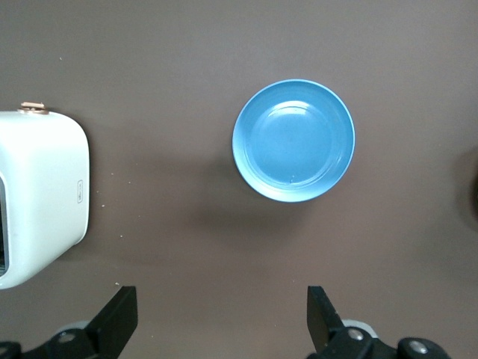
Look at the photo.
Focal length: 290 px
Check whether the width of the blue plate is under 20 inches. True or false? true
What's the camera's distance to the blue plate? 19.0 inches
